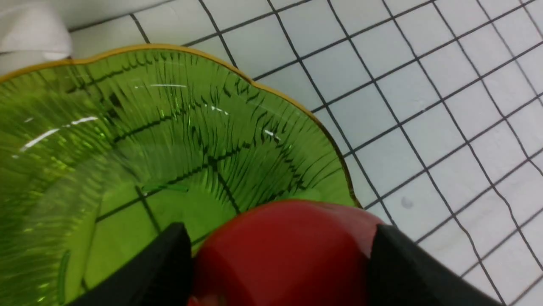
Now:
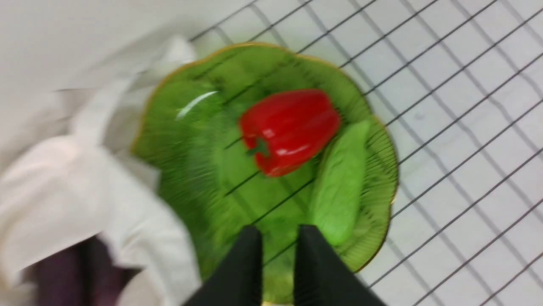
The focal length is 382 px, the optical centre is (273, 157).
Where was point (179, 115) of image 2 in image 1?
[22, 149]
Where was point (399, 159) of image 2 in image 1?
hidden
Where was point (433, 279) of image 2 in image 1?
out of view
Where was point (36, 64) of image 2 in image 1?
out of view
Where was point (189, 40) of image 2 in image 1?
[80, 22]
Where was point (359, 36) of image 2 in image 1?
[342, 75]
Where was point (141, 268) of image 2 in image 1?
out of view
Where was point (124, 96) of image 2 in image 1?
out of view
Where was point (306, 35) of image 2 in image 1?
[270, 56]
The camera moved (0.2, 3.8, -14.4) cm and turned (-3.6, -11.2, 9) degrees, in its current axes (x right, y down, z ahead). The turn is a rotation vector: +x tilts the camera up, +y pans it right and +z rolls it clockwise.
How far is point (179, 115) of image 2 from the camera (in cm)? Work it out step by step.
In image 1: (22, 149)
Lens distortion: small
With the camera's turn undone = (22, 149) rotated by (3.6, 11.2, -9) degrees = (117, 157)
Disparity in x = 117 - 179 = -62 px
Pixels from centre = 117 - 273 = -156 px
Depth = (focal length × move right - pixels from centre × move ahead) / disparity = (382 × 0.2 - (-156) × (-14.4)) / (-62) = (76.4 - 2246.4) / (-62) = -2170 / (-62) = 35.0 cm
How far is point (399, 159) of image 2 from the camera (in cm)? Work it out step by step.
In image 1: hidden, so can't triangulate
Depth by eye ≈ 39.6 cm
